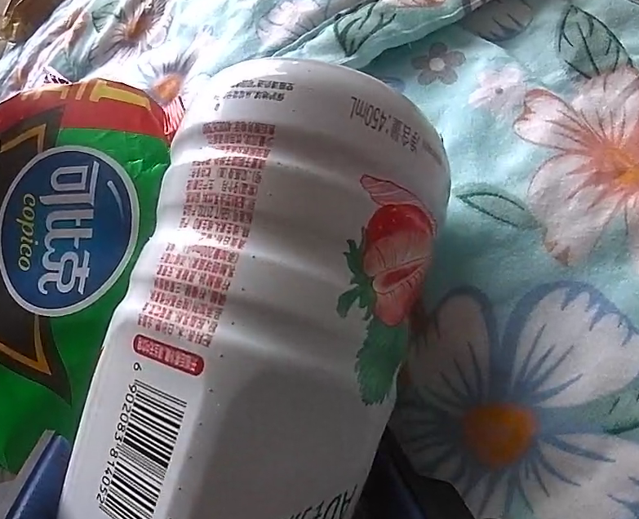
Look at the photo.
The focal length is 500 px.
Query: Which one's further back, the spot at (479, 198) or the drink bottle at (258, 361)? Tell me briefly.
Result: The spot at (479, 198) is farther.
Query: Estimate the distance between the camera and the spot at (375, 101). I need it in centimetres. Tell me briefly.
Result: It's 9.3 cm away.
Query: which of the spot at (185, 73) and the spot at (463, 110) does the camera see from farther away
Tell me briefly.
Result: The spot at (185, 73).
